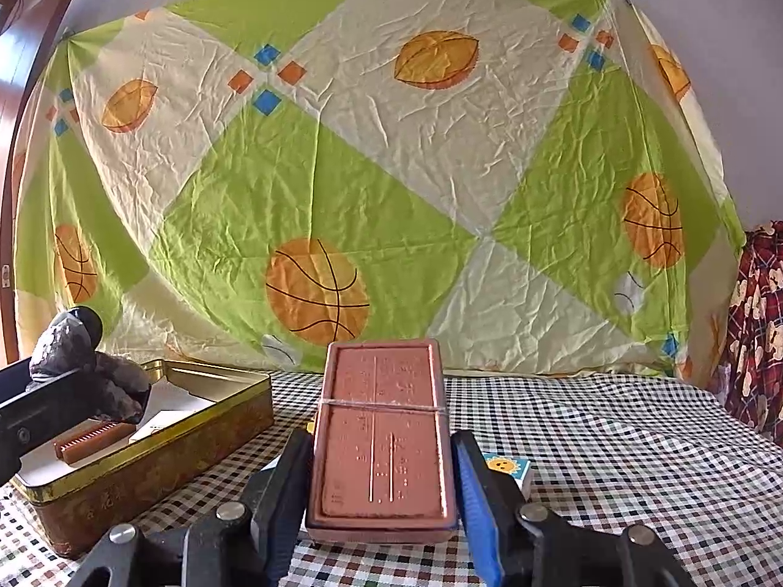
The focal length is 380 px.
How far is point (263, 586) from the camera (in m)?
0.064
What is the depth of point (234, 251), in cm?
53.0
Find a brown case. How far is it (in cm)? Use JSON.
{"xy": [383, 441], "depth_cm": 11.1}
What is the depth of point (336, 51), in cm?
46.4
